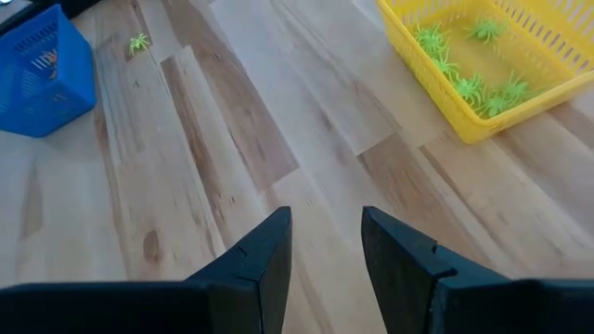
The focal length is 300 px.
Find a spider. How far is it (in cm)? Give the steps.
Location: (467, 86)
Endpoints: (463, 79), (482, 98)
Apparent span = sqrt((482 - 463)^2 + (98 - 79)^2) = 27 px
Physical span ≈ 2.1 cm
Depth = focal length * physical span / apparent span = 300 * 2.1 / 27 = 23.3 cm
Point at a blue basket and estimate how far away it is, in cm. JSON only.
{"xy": [46, 55], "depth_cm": 41.9}
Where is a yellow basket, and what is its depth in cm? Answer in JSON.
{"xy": [543, 49], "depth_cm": 23.1}
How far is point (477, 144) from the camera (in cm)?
22.6
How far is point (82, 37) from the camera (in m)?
0.409
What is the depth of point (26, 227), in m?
0.325
